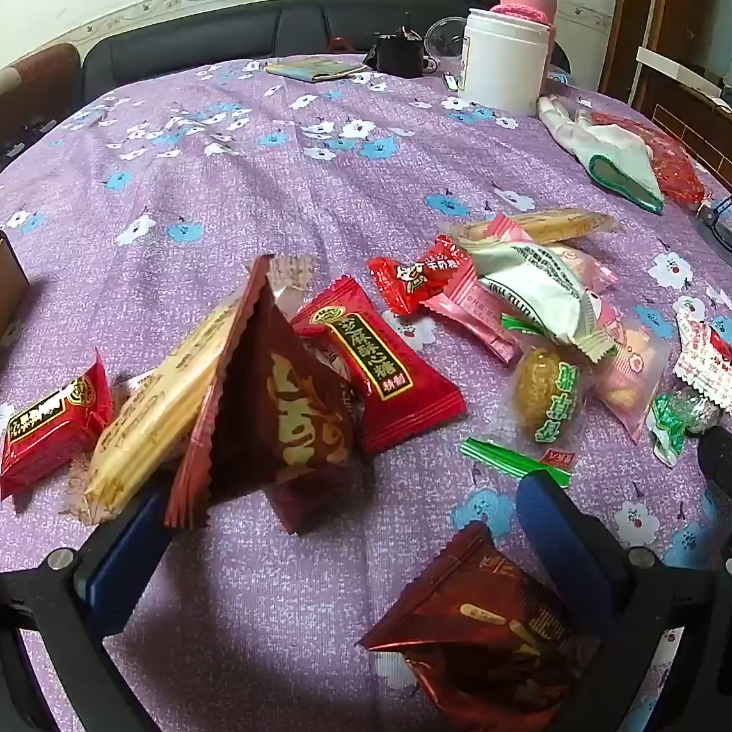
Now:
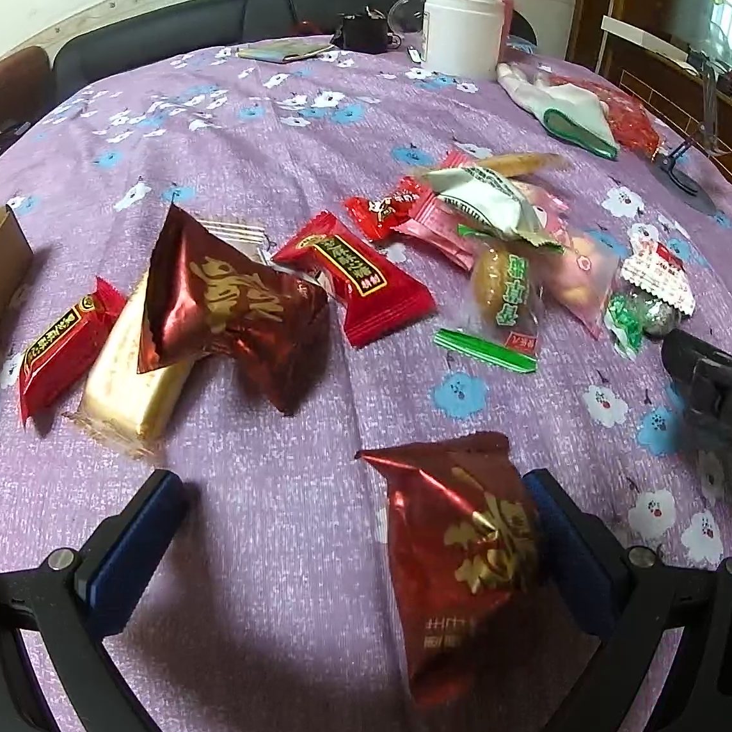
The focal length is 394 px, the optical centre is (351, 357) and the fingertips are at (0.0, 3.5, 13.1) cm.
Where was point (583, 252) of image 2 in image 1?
[636, 349]
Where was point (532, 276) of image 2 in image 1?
[581, 386]
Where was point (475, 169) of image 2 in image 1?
[529, 250]
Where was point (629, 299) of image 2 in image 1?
[673, 396]
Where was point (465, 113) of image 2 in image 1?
[506, 154]
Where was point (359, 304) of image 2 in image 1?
[379, 409]
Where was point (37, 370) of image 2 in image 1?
[18, 453]
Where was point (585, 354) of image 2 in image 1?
[622, 463]
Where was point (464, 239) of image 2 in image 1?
[506, 330]
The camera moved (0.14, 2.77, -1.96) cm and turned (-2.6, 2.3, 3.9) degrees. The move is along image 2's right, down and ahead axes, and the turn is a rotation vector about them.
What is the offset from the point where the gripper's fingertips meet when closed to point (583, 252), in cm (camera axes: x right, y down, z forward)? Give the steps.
Same point in image 1: (636, 349)
Lens distortion: too large to triangulate
Depth by eye ≈ 13.5 cm
Right of the camera ≈ 9.3 cm
Down from the camera ≈ -4.2 cm
From the fingertips = (right, down, depth) - fingertips = (9.3, -4.2, 13.5) - (0.0, 3.5, 13.1) = (9.3, -7.7, 0.4) cm
Would the fingertips close on that exact spot? no
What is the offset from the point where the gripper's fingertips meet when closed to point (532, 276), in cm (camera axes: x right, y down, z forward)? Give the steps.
Same point in image 1: (581, 386)
Lens distortion: too large to triangulate
Depth by eye ≈ 12.7 cm
Right of the camera ≈ 6.4 cm
Down from the camera ≈ -2.9 cm
From the fingertips = (right, down, depth) - fingertips = (6.4, -2.9, 12.7) - (0.0, 3.5, 13.1) = (6.4, -6.4, -0.4) cm
Would the fingertips close on that exact spot? no
